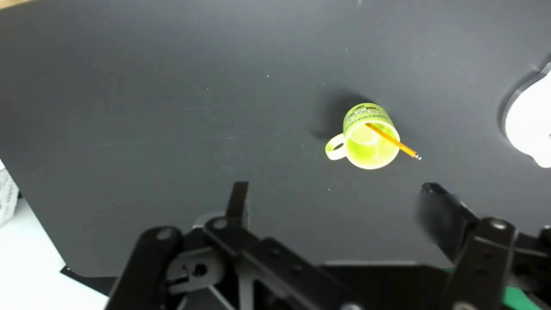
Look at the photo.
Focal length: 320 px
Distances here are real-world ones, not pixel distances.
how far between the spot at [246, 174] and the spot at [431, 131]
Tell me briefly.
37.4 cm or so.
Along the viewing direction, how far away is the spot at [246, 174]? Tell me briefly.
It's roughly 68.2 cm from the lens.
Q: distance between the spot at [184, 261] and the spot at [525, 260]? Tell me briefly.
~12.0 cm
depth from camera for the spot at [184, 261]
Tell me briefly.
11.0 cm from the camera.
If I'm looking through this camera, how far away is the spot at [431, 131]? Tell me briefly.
I'd estimate 58.2 cm.
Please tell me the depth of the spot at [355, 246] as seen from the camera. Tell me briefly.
It's 72.9 cm away.
